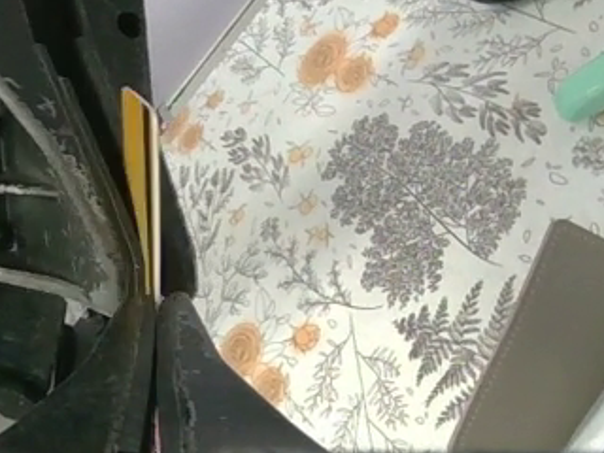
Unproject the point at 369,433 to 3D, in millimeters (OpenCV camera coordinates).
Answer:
(33, 108, 442)

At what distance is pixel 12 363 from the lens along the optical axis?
48.5 cm

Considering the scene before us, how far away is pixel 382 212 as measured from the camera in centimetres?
49.9

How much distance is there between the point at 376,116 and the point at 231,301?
0.514 feet

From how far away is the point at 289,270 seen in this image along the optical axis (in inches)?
20.98

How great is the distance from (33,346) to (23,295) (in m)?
0.034

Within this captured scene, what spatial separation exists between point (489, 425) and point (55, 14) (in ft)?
0.743

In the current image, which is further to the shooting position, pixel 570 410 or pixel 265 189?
pixel 265 189

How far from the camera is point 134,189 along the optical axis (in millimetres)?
172

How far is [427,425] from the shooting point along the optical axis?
0.420 m

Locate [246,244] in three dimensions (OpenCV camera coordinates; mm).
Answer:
(-41, 12, 574)

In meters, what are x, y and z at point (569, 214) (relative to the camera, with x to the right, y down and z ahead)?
(0.125, -0.006, 0.417)

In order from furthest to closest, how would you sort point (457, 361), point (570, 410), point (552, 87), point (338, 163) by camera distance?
1. point (338, 163)
2. point (552, 87)
3. point (457, 361)
4. point (570, 410)

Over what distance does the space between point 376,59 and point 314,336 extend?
0.194m

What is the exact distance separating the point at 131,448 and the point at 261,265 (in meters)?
0.478

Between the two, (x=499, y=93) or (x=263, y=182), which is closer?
(x=499, y=93)

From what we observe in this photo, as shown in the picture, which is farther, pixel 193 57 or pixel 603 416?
pixel 193 57

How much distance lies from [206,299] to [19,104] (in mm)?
404

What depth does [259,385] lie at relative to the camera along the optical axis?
50.9 cm

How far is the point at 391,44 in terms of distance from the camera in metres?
0.557

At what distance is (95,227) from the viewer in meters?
0.170

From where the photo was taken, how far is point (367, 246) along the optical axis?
49.6 centimetres

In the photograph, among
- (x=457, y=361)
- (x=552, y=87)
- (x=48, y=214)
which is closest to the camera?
(x=48, y=214)
